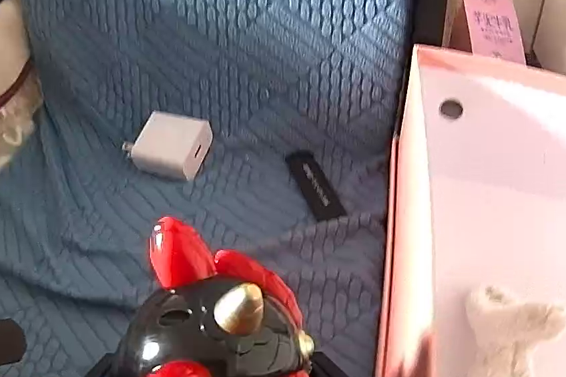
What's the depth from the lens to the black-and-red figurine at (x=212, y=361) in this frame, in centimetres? 10.2 centimetres
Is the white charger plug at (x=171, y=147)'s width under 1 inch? nope
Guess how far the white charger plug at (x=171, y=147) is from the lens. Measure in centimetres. 40.0 centimetres
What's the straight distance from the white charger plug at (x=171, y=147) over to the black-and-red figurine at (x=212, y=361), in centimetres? 31.9 centimetres
